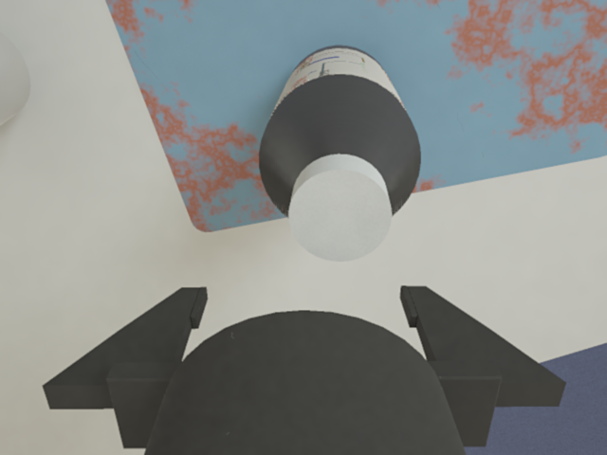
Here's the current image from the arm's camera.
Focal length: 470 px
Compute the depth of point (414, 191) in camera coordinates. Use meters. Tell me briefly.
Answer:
0.292 m or so.
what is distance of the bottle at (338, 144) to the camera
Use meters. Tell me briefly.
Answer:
0.149 m.
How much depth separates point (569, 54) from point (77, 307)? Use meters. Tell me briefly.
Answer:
Depth difference is 0.101 m.
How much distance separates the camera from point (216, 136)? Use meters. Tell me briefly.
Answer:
It's roughly 0.284 m from the lens.
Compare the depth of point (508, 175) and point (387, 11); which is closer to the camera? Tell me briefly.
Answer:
Going with point (387, 11).
